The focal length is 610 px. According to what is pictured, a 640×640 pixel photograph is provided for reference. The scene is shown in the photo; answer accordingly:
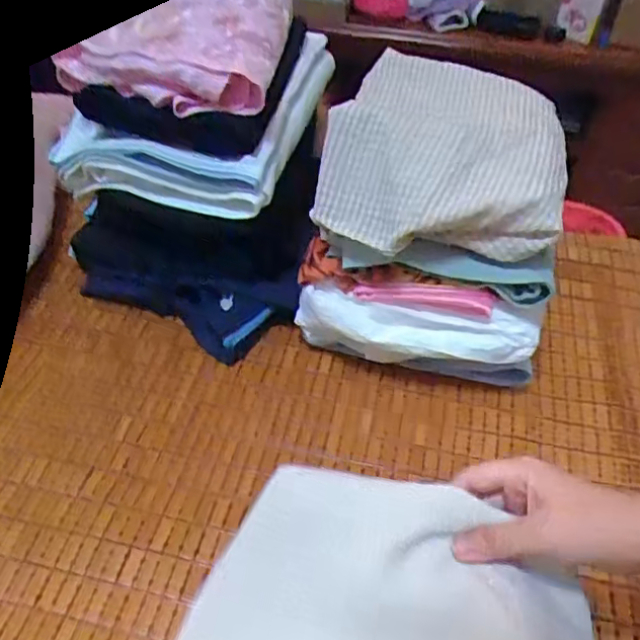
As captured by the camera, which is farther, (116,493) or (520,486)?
(116,493)

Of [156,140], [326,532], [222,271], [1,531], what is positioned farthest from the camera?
[222,271]

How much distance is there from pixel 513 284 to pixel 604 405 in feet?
0.642

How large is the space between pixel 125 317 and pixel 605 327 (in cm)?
56.1

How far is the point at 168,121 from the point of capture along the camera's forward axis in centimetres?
56.9

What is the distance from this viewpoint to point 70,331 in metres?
0.702

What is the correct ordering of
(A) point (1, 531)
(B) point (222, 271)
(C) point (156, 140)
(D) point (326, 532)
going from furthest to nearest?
(B) point (222, 271) > (C) point (156, 140) > (A) point (1, 531) > (D) point (326, 532)

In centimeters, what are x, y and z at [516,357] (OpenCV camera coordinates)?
(18.9, 3.6, 58.5)

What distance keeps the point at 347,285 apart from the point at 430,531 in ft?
0.926

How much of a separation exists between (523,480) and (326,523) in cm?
12.4

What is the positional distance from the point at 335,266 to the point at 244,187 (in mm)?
114

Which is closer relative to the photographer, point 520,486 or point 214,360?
point 520,486

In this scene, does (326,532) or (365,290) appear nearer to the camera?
(326,532)

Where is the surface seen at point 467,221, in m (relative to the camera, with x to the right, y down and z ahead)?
(0.125, -0.084, 0.518)

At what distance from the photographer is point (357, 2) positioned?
1093 millimetres

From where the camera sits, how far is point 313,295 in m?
0.613

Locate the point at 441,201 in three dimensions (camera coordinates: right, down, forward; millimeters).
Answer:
(101, -100, 510)

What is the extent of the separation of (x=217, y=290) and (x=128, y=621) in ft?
1.087

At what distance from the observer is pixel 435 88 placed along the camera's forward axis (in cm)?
66.7

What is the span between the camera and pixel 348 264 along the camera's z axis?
575 millimetres

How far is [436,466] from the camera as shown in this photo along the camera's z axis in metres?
0.579

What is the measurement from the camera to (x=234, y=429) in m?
0.605

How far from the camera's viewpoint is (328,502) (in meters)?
0.375
